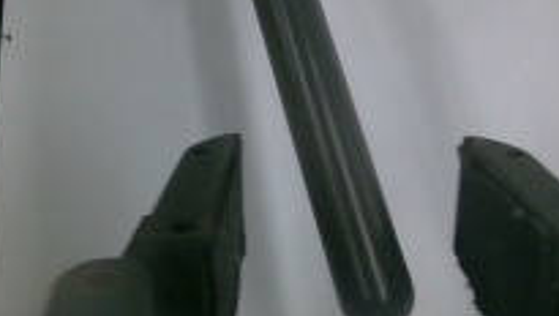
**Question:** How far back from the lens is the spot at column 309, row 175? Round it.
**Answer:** It's about 10 centimeters away.

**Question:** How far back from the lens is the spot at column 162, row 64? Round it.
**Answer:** It's about 18 centimeters away.

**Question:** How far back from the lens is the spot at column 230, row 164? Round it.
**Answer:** It's about 9 centimeters away.

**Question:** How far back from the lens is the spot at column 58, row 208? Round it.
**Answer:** It's about 17 centimeters away.

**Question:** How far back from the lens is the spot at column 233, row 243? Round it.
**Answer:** It's about 9 centimeters away.

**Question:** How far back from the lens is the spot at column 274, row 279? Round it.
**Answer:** It's about 17 centimeters away.

